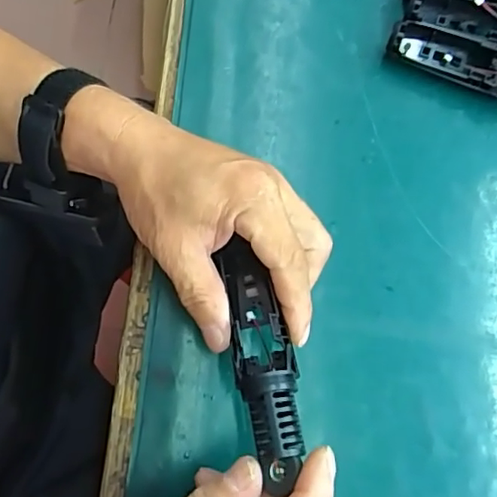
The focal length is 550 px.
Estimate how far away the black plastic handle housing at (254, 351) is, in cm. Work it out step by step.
Edge pixels: (234, 235), (287, 496)
Physical size ≈ 13.8 cm
Size in the image = √((287 − 234)² + (496 − 235)²) = 266 px
Distance from the camera = focal length × physical size ÷ size in the image = 550 × 13.8 ÷ 266 = 28.5 cm
